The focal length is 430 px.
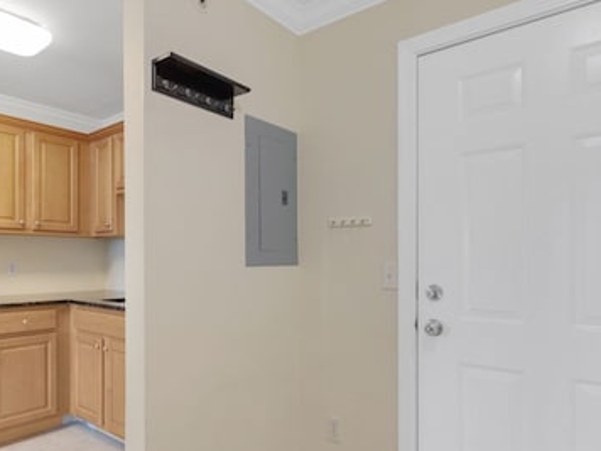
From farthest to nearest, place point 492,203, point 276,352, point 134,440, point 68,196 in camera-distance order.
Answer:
point 68,196, point 276,352, point 492,203, point 134,440

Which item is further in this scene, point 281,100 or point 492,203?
point 281,100

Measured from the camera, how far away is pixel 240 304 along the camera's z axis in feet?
6.18

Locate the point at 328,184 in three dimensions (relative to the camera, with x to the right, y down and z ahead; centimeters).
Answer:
(12, -19, 217)

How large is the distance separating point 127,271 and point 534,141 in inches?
61.4

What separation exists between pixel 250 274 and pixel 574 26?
1505mm

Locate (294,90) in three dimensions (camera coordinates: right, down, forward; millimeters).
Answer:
(-46, -677, 2298)

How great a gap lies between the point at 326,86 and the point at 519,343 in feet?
4.71

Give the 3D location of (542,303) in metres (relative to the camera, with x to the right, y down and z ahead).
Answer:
(0.86, 0.29, 1.62)

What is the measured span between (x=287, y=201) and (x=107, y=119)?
225cm

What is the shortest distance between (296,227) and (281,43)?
0.91m

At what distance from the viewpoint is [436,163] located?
1866 millimetres

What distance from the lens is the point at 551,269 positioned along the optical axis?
162cm

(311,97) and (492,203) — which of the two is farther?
(311,97)

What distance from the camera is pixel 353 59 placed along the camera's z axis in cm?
215

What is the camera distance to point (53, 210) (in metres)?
3.25

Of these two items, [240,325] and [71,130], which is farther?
[71,130]

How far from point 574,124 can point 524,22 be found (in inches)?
17.0

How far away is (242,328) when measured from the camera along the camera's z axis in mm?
1885

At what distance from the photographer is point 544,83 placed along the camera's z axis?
168 cm

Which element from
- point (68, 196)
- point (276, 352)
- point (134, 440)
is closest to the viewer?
point (134, 440)

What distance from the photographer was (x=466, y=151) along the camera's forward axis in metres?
1.81

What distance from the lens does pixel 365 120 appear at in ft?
6.83
